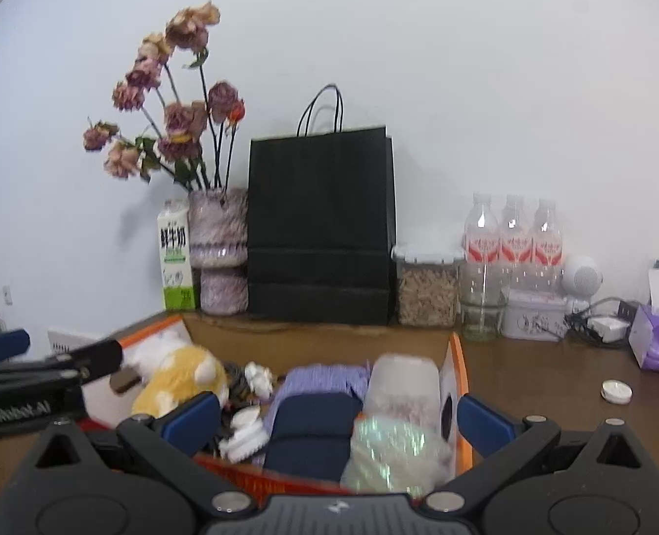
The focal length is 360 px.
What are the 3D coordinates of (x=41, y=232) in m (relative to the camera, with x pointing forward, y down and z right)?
(0.997, -0.161, -1.022)

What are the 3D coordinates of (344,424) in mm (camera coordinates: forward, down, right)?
(256, 117, 11)

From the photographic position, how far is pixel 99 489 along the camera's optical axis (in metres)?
0.048

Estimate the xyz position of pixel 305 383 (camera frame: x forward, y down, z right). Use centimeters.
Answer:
(35.2, 11.5, -2.4)

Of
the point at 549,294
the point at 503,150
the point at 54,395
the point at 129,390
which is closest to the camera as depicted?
the point at 54,395

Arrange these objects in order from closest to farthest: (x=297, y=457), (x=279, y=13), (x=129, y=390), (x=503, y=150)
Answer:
(x=297, y=457) < (x=129, y=390) < (x=503, y=150) < (x=279, y=13)

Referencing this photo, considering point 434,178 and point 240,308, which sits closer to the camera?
point 434,178

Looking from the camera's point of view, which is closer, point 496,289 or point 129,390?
point 129,390

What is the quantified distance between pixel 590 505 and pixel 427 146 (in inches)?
26.17

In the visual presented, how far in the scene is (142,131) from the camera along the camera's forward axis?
2.646ft

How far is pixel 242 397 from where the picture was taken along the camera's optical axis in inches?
13.64

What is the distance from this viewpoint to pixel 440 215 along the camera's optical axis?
2.125 feet

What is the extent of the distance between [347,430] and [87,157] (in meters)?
1.075

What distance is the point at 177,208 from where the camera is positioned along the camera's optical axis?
27.87 inches

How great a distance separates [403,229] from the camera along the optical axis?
67.2 cm

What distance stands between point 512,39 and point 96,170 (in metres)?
1.083

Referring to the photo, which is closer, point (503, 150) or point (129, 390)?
point (129, 390)

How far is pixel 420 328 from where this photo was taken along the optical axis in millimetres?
576

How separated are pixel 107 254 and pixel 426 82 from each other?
2.991 feet

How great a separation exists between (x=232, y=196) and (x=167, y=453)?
62.2 centimetres

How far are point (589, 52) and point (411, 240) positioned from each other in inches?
22.38

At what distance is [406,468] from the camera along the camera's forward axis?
0.161 m

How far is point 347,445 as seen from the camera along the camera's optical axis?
23.0cm
